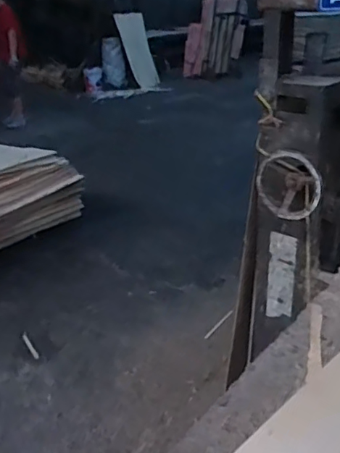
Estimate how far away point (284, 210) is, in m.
1.162
